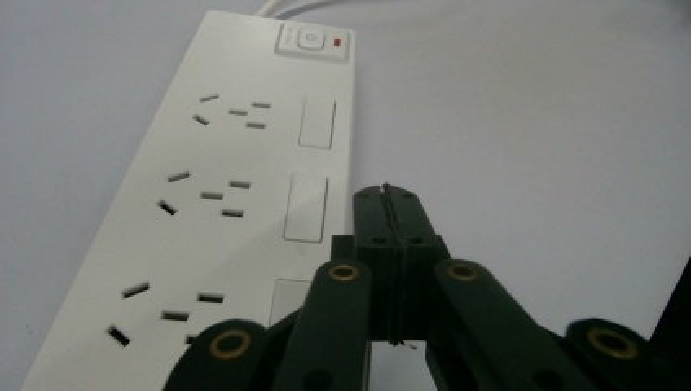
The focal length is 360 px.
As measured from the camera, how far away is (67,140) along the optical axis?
16.7 centimetres

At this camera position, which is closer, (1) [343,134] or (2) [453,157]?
(1) [343,134]

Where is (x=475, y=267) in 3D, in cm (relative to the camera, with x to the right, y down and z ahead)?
(2.7, 1.5, 7.4)

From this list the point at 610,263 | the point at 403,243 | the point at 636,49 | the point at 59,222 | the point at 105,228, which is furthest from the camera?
the point at 636,49

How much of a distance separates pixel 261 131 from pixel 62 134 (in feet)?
0.331

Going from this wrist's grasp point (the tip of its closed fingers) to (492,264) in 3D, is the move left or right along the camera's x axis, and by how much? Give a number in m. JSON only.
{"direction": "right", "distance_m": 0.057}

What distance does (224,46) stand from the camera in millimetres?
181

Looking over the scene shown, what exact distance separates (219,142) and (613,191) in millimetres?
205

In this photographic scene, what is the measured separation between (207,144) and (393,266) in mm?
101

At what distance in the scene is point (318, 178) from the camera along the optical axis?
143 millimetres

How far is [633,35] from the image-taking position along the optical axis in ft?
0.937

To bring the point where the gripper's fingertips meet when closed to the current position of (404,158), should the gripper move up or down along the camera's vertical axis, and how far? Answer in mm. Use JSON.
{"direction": "up", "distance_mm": 27}

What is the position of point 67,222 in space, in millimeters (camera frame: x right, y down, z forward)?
(-115, 11, 145)

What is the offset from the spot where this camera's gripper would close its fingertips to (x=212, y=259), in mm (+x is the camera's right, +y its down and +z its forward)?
(-55, 14, 6)

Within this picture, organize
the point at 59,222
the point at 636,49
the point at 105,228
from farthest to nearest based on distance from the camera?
the point at 636,49
the point at 59,222
the point at 105,228

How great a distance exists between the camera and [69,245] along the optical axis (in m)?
0.140

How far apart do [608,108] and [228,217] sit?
247mm

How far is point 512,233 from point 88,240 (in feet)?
0.610

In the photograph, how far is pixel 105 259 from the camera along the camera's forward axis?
0.114 m

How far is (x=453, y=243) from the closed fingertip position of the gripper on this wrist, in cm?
6.5

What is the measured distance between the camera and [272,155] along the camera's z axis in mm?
147

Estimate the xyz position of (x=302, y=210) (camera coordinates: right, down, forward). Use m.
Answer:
(-0.016, 0.006, 0.134)

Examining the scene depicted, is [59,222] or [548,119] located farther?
[548,119]

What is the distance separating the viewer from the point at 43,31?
205mm

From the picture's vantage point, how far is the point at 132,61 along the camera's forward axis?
0.660ft

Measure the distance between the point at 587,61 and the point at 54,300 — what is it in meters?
0.341
